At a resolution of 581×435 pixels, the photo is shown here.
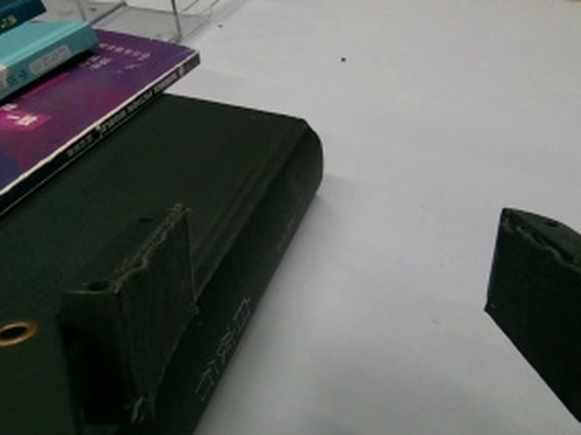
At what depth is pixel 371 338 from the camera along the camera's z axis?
15.6 cm

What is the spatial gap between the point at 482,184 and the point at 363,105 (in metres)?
0.084

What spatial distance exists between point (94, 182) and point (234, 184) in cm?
4.9

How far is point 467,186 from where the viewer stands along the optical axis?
207 mm

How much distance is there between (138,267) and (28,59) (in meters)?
0.159

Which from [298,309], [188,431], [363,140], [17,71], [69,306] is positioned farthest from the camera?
[363,140]

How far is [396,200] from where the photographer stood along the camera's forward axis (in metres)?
0.202

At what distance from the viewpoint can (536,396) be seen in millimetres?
139

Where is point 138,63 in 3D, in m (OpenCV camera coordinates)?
(-0.068, -0.069, 0.205)

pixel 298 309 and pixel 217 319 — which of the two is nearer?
pixel 217 319

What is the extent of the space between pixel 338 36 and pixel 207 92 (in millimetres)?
110

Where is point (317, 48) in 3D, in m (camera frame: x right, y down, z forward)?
(0.019, -0.115, 0.307)

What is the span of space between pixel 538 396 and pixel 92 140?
0.177m

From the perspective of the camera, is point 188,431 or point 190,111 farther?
point 190,111

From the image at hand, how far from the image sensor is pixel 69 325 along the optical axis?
6.8 cm

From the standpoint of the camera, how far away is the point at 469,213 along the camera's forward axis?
19.5cm

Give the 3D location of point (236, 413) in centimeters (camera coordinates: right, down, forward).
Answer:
(-1.7, 6.1, 14.0)

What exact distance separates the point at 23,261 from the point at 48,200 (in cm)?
2.6

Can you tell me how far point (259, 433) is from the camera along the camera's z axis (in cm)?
13.5

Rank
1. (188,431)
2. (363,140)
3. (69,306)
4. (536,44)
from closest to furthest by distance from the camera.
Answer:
(69,306)
(188,431)
(363,140)
(536,44)

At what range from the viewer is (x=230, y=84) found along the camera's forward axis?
10.95 inches

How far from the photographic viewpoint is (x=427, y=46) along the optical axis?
304 mm
